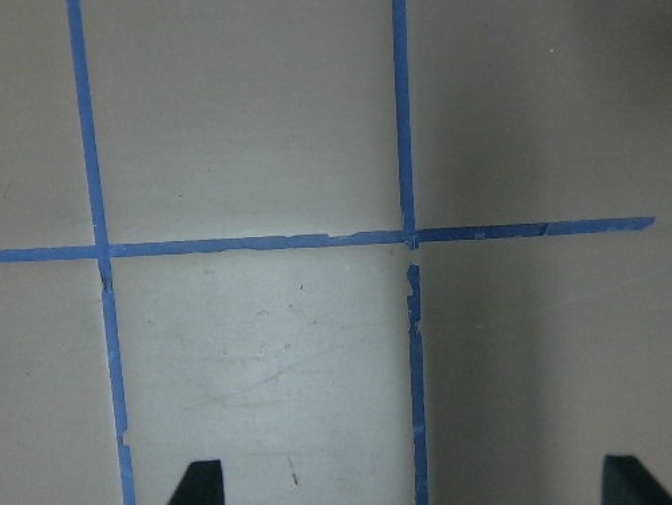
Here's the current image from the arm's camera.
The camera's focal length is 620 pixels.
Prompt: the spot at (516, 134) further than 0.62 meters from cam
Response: No.

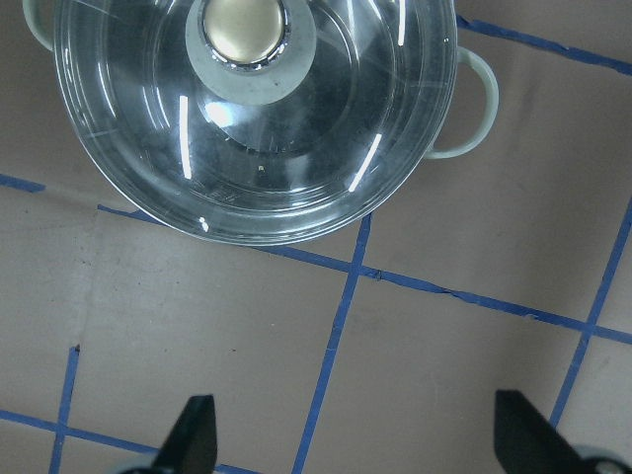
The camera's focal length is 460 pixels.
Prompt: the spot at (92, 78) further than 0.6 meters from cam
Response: No.

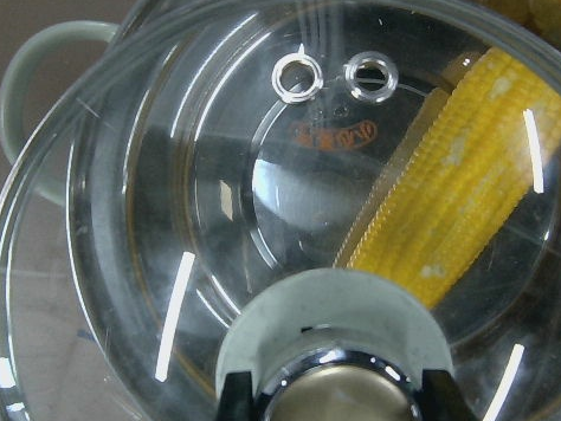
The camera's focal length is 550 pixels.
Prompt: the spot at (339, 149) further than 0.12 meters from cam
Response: Yes.

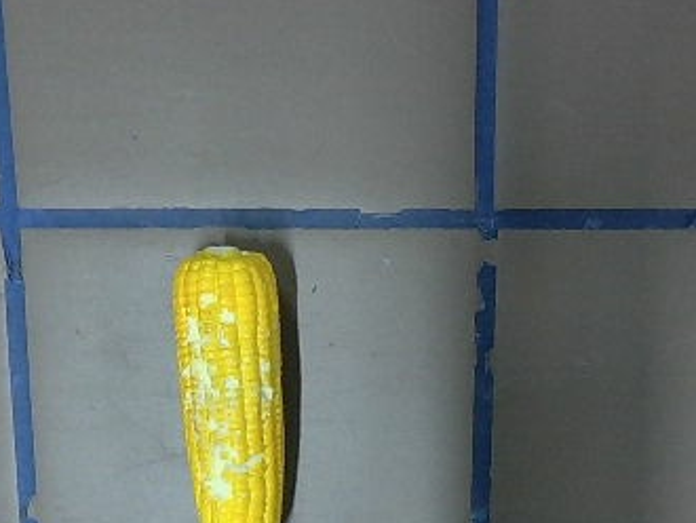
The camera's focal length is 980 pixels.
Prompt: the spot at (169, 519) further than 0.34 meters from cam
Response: Yes.

